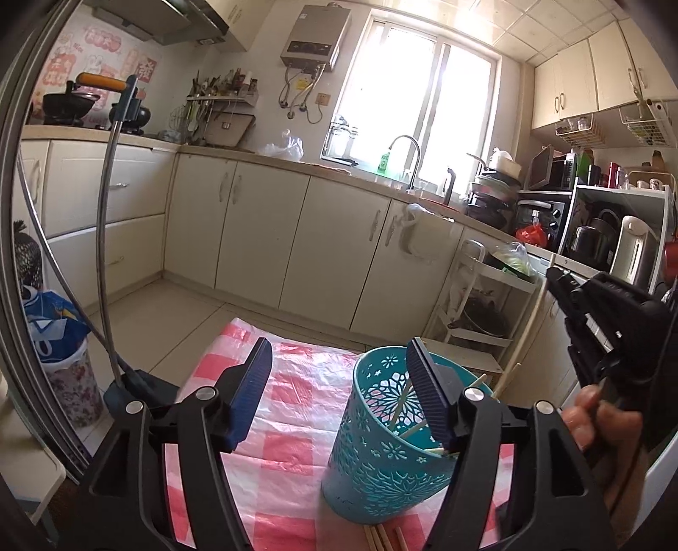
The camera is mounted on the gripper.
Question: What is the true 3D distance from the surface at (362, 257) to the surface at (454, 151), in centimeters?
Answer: I'd say 119.0 centimeters.

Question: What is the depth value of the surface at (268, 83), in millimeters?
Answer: About 1474 millimeters.

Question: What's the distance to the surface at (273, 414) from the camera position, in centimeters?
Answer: 30.1 centimeters or so.

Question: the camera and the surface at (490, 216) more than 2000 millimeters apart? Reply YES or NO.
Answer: NO

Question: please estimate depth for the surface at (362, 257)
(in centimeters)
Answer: Estimated at 124.1 centimeters.

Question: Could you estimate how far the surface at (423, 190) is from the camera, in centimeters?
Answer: Estimated at 167.6 centimeters.

